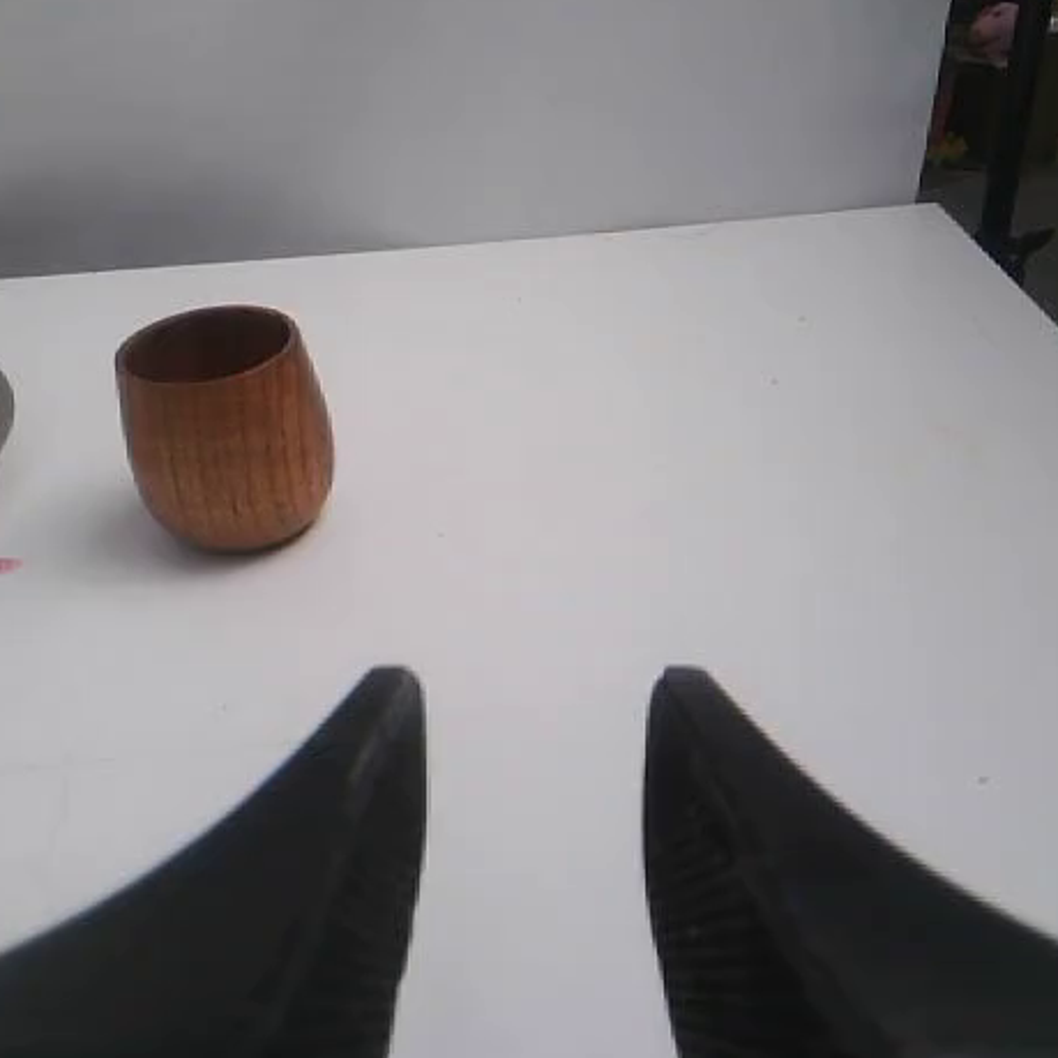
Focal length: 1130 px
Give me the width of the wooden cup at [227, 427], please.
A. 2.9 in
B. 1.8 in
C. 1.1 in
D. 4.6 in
A. 2.9 in
